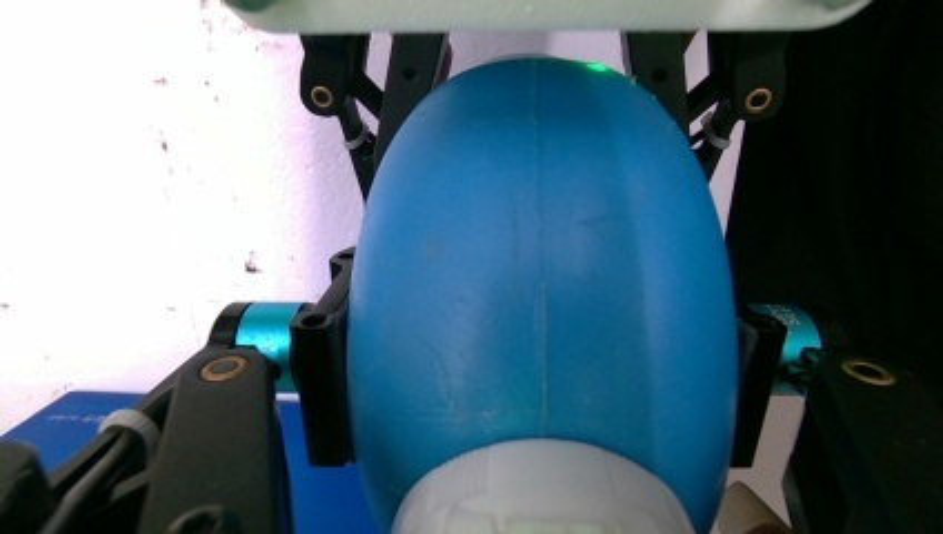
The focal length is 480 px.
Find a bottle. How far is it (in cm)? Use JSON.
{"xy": [546, 290], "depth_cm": 6.5}
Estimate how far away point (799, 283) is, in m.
0.331
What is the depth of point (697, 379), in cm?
6.6
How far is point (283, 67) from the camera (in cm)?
23.6
